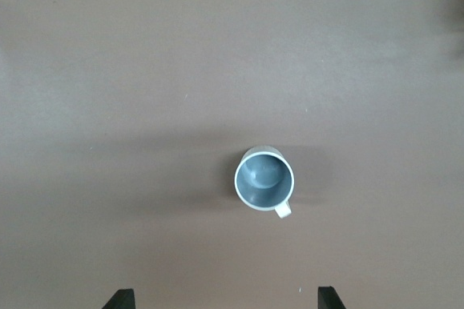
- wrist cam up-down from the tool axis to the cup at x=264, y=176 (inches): up: 1.0
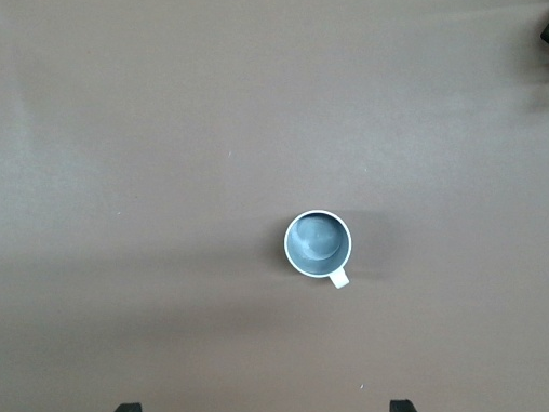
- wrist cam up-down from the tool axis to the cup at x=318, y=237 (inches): up: 1.4
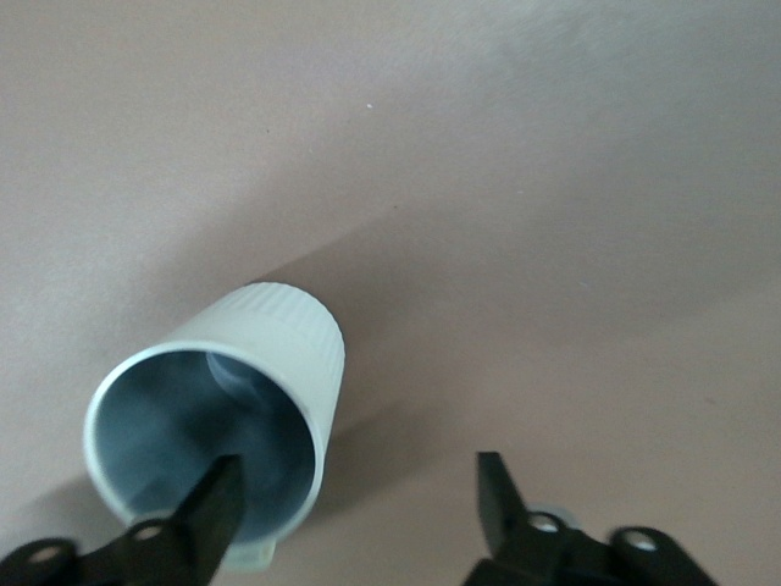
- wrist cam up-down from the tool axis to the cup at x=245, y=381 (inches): up: 0.5
